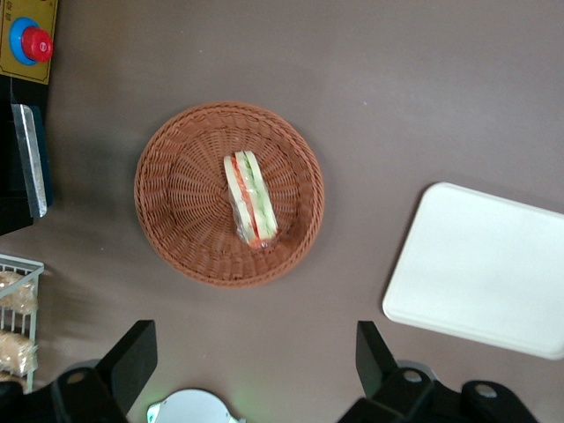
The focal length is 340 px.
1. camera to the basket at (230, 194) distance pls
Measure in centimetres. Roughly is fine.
Roughly 51 cm
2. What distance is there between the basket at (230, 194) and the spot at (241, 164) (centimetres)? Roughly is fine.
Roughly 5 cm
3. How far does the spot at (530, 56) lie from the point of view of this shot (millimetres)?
Roughly 518 mm
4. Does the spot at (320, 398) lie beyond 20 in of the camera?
Yes
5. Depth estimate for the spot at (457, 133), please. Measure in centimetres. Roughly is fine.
Roughly 55 cm
